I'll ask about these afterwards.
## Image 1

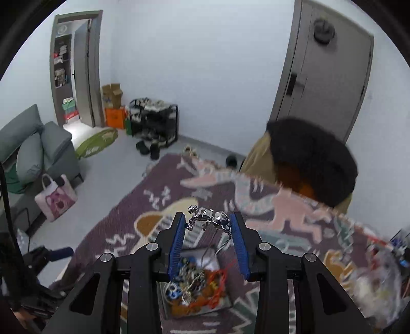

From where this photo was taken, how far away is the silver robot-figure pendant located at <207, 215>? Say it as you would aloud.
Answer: Thirteen centimetres.
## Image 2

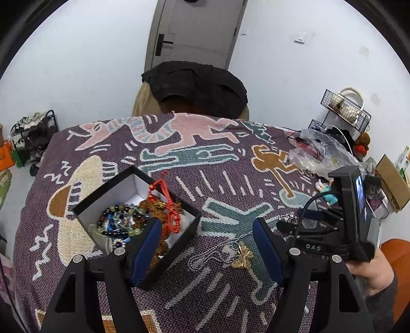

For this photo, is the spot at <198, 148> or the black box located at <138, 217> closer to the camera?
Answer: The black box located at <138, 217>.
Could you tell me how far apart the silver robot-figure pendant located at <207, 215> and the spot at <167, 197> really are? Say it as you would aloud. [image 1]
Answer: Twenty-eight centimetres.
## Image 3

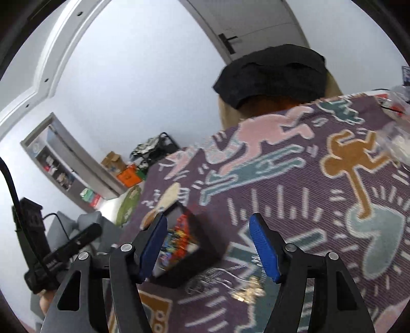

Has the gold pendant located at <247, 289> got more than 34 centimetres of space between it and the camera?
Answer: No.
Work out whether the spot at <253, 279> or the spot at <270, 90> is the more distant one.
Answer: The spot at <270, 90>.
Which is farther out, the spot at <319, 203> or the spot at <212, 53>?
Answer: The spot at <212, 53>.
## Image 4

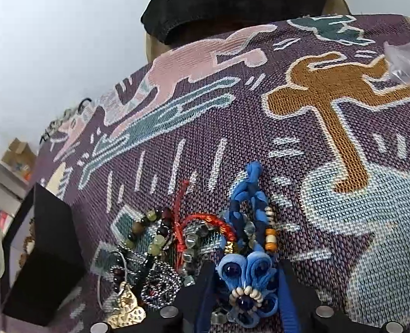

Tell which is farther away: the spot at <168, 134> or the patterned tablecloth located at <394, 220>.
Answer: The spot at <168, 134>.
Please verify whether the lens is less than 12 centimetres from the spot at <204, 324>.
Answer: Yes.
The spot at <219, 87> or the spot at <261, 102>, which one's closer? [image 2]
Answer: The spot at <219, 87>.
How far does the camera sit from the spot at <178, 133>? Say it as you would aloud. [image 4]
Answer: Twenty-five centimetres.
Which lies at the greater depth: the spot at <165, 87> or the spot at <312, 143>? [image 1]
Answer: The spot at <165, 87>.
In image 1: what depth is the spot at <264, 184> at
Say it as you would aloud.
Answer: Forty-three centimetres.
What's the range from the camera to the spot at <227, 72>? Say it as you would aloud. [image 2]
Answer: Sixty-five centimetres.
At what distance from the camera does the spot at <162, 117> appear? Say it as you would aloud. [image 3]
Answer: One hundred seventy-seven centimetres.
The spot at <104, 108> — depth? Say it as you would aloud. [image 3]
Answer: One hundred sixty-eight centimetres.
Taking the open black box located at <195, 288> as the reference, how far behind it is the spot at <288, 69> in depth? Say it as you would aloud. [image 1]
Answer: Eighty-five centimetres.
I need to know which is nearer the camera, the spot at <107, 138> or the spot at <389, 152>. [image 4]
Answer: The spot at <389, 152>.
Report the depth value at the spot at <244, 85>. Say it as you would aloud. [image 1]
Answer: One hundred thirty-four centimetres.
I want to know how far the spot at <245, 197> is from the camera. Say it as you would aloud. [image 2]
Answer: Twenty-eight centimetres.
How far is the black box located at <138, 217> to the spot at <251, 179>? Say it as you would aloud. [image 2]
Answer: Twenty-three centimetres.
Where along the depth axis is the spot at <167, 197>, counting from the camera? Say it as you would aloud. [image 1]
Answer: Thirty-nine centimetres.
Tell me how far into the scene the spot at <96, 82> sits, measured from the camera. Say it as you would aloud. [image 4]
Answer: One hundred sixty-five centimetres.
